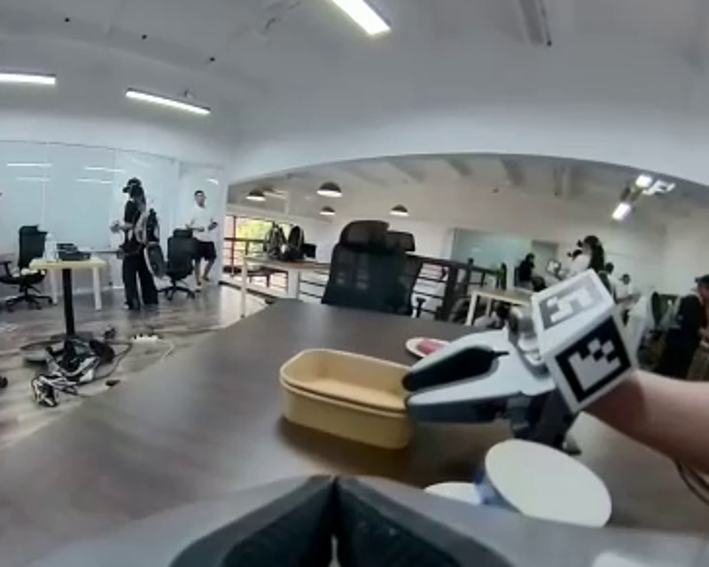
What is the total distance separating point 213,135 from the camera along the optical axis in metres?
5.399

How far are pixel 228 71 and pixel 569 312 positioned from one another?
5.782m

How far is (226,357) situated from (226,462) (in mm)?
261

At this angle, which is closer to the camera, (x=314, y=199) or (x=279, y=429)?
(x=279, y=429)

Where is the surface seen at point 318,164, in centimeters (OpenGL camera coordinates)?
(-53.4, 186.3, -450.2)

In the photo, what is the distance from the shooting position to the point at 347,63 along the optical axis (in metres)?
4.000

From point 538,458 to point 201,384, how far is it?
387 mm

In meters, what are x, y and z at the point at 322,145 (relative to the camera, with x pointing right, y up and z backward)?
(-0.464, 2.151, -4.429)

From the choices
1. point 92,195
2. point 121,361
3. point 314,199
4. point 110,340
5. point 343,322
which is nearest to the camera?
point 343,322

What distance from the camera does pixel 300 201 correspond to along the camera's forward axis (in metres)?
5.862

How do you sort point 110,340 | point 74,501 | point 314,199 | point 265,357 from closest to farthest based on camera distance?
1. point 74,501
2. point 265,357
3. point 110,340
4. point 314,199

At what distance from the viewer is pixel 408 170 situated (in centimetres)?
515.6

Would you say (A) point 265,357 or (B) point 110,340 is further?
(B) point 110,340

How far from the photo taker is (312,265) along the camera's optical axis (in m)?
3.021

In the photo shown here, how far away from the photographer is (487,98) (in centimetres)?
302.6

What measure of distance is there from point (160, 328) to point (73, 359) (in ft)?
3.974

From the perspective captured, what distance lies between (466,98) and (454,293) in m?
2.275

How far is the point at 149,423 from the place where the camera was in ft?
0.808

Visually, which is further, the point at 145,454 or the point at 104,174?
the point at 104,174

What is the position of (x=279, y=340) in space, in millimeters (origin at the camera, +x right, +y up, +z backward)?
(-158, -118, -597)

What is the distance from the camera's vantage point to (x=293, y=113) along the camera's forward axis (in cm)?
475.0

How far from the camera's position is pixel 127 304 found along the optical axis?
3427mm

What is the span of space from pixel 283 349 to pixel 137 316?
358.0 cm
